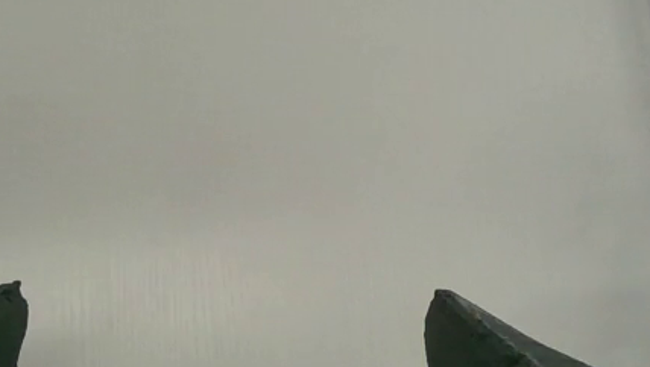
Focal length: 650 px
[request] Where along the depth axis is pixel column 199, row 263, counting from the camera?
[reply] about 14.5 inches
[request] Distance of pixel column 240, row 14 from the lens?
[reply] about 16.4 inches
[request] I'm wondering how far pixel column 509, row 341 is from pixel column 289, row 275.
[reply] about 11.5 inches
[request] Pixel column 255, row 122 closer than 30 inches to the lens?
[reply] yes
[request] What depth would a depth sensor at the camera report for pixel column 342, row 320?
[reply] about 16.1 inches
[request] Determine whether pixel column 76, row 231 or pixel column 289, row 275 is closer to the camera.
[reply] pixel column 76, row 231
[request] How long would a straight line from pixel column 76, row 231 to pixel column 240, row 14 be?
[reply] about 6.9 inches
[request] How far apart, point to point, are pixel column 255, row 122 and pixel column 342, row 320?
[reply] about 5.3 inches
